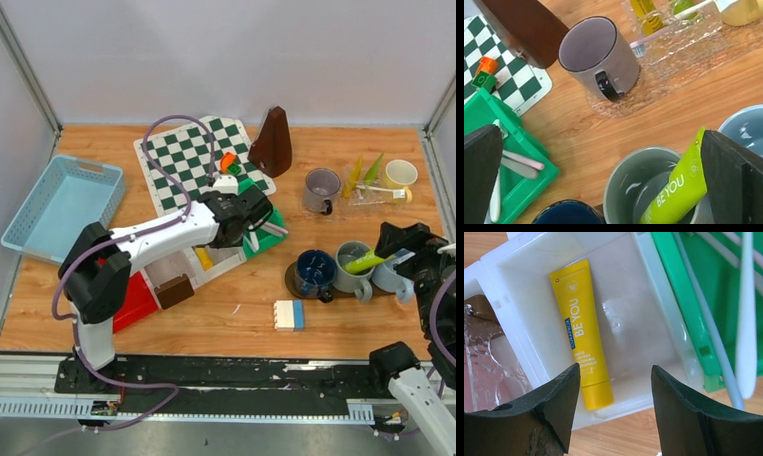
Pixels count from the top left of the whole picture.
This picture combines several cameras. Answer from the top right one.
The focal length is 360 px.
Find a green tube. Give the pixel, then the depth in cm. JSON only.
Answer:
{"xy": [676, 189], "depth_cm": 29.2}

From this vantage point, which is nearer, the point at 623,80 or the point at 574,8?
the point at 623,80

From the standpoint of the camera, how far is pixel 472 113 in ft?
1.783

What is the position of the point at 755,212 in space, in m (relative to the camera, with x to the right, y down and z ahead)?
(0.036, 0.026, 0.092)

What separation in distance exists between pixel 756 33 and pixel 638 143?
0.699 ft

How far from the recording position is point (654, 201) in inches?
12.59

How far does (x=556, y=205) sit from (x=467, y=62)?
0.490 meters

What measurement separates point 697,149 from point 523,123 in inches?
14.56

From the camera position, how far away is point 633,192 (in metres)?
0.363

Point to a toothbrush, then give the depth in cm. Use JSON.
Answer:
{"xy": [689, 10], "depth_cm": 41.9}

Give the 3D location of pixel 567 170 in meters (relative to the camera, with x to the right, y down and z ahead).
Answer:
(-0.063, 0.080, 0.501)

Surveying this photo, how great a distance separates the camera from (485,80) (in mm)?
616

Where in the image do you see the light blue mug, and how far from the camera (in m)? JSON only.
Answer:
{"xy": [755, 131], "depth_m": 0.318}

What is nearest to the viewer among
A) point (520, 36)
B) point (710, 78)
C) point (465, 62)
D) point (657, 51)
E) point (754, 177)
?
point (754, 177)

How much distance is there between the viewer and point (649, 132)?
471mm

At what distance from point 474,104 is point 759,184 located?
0.512 meters

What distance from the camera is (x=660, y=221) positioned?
0.315 meters

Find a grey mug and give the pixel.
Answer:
[597, 56]

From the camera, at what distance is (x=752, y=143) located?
0.327 m

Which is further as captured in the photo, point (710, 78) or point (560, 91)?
point (560, 91)

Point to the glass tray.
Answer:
(755, 31)

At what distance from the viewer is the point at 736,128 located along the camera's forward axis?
1.034 feet

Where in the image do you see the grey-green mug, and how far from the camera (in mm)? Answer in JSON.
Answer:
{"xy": [623, 196], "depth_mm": 352}
